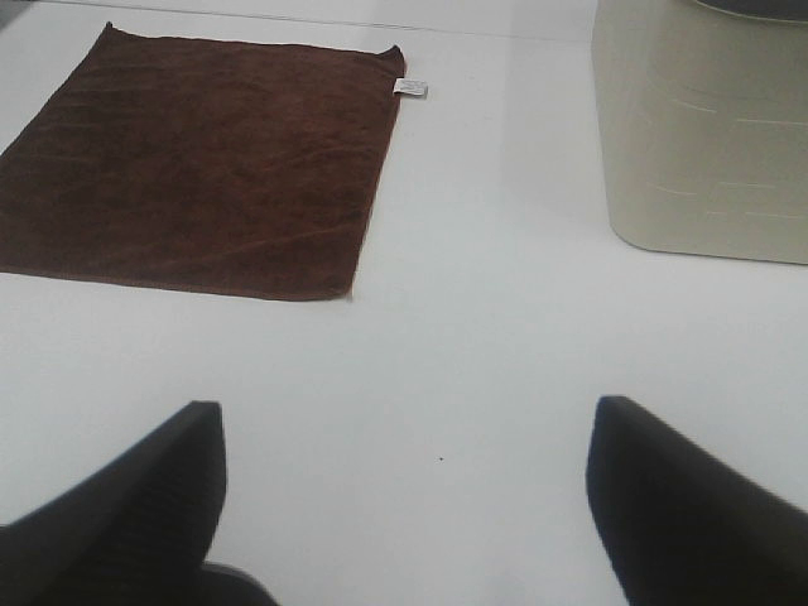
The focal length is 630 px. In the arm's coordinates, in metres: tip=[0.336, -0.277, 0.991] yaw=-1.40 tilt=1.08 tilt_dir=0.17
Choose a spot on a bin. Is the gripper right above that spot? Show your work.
Bin: pixel (707, 139)
Spot straight below the gripper: below the image
Offset right in the image: about 0.183 m
Offset up in the image: about 0.250 m
Image right, in the arm's axes = (cos(yaw), sin(yaw)) = (cos(-1.40), sin(-1.40)) = (0.170, -0.985)
Image up, in the arm's axes = (-sin(yaw), cos(yaw)) = (0.985, 0.170)
Move = offset right * image right + offset up * image up = 0.183 * (0.170, -0.985) + 0.250 * (0.985, 0.170) = (0.277, -0.138) m
Goal = tip + move = (0.336, -0.277) + (0.277, -0.138) = (0.613, -0.415) m
Length of the move = sqrt(0.277^2 + (-0.138)^2) = 0.309 m
Lined up (within 0.02 m)? 0.309 >= 0.02, so no
